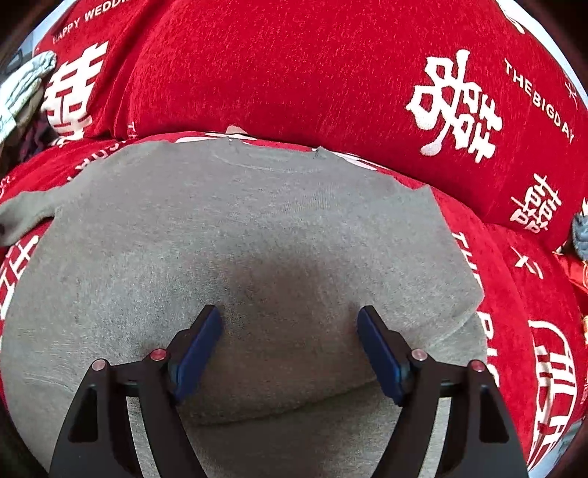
Need depth of the grey garment located at (x=257, y=228) from the camera. I need it in mm. About 171 millimetres
Find the depth of the red cushion located at (x=294, y=74). I need it in mm. About 237 millimetres
Check which of pixel (x=107, y=238) and pixel (x=462, y=360) is farther from the camera. Pixel (x=107, y=238)
How far is it from the red cushion located at (x=294, y=74) over to the grey garment located at (x=257, y=228)? I need it in mm. About 234 millimetres
How far does the camera sit from pixel (x=370, y=217)? I need it in mm. About 201 millimetres
